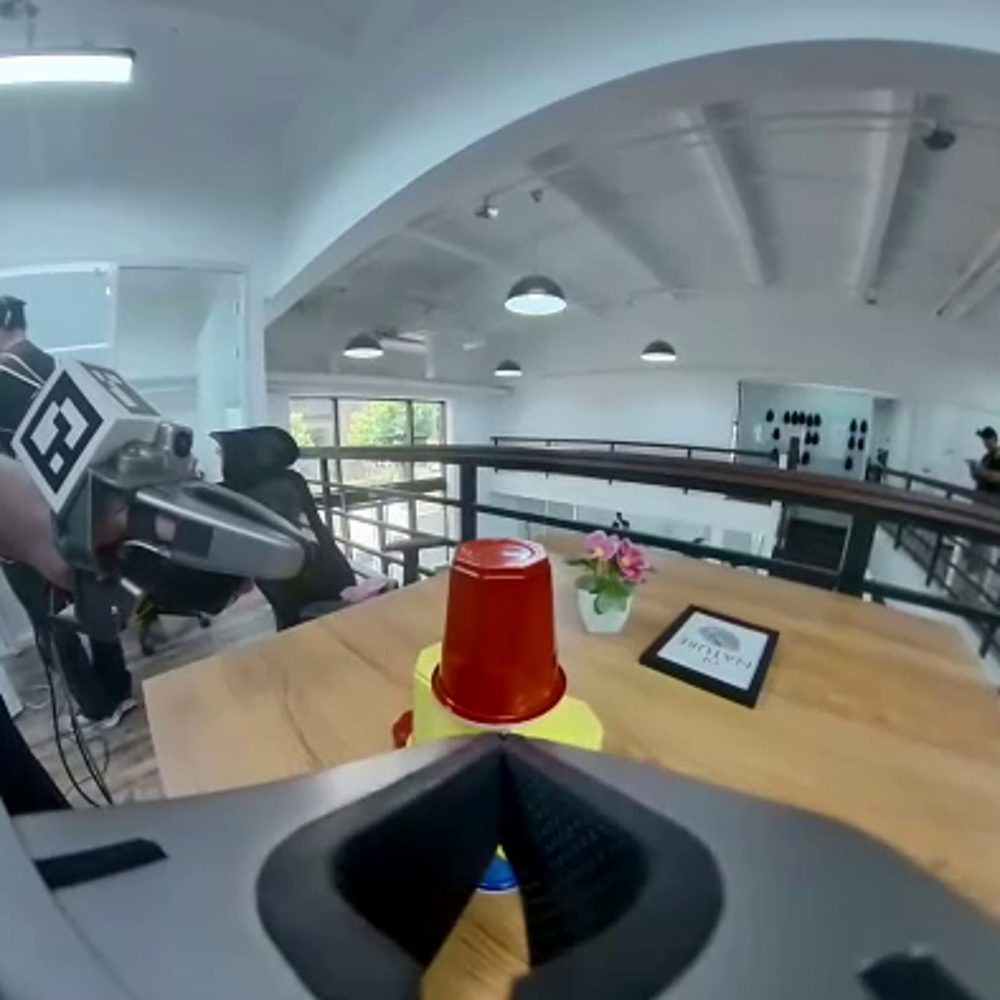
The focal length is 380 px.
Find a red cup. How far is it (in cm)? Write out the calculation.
Location: (501, 671)
Endpoints: (445, 631), (554, 631)
Size in the image = 554 - 445 = 109 px
True size ≈ 5.1 cm
Depth = focal length × true size / size in the image = 380 × 5.1 / 109 = 17.8 cm
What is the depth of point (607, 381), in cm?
584.8
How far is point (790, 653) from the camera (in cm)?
47.9
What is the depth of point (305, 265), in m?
1.870
